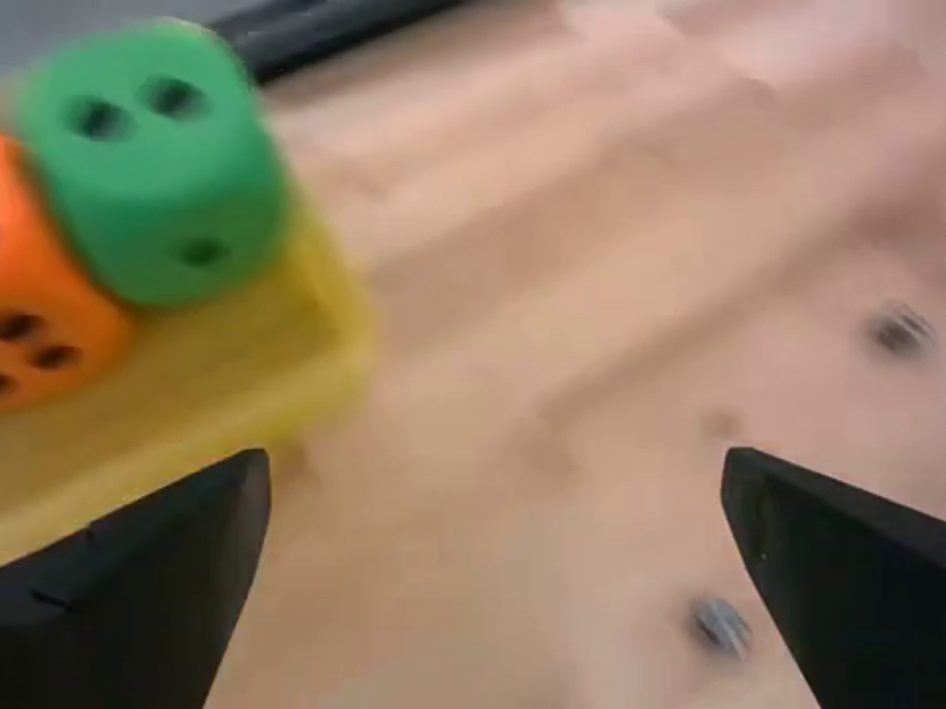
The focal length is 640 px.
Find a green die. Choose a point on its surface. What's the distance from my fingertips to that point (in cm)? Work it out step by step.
Where the fingertips would meet: at (502, 471), depth ≈ 11.0 cm
Green die: at (154, 158), depth ≈ 21.8 cm
Ahead = object depth - fingertip depth = 21.8 - 11.0 = 10.8 cm
Right of the fingertips ≈ -10.9 cm
Down from the fingertips ≈ -8.8 cm
Straight-line distance = √(ahead² + right² + down²) = √(10.8² + (-10.9)² + (-8.8)²) = 17.7 cm
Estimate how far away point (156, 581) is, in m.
0.072
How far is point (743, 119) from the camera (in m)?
0.349
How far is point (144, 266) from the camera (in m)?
0.244
